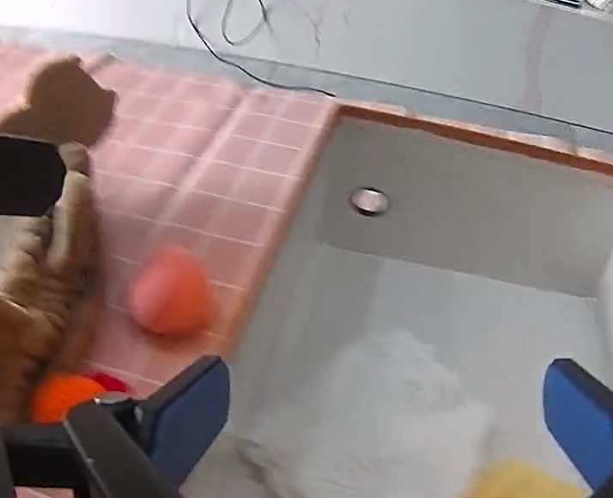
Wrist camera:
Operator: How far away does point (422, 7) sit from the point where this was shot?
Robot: 1.47 meters.
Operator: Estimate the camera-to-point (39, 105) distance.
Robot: Around 0.44 meters.
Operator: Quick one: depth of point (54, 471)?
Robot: Roughly 0.09 meters from the viewpoint.
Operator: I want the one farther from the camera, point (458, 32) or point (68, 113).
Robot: That's point (458, 32).
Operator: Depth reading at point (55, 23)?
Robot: Roughly 1.73 meters.
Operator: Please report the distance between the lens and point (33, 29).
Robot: 1.75 meters, roughly.
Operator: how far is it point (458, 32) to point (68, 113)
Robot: Just about 1.25 meters.
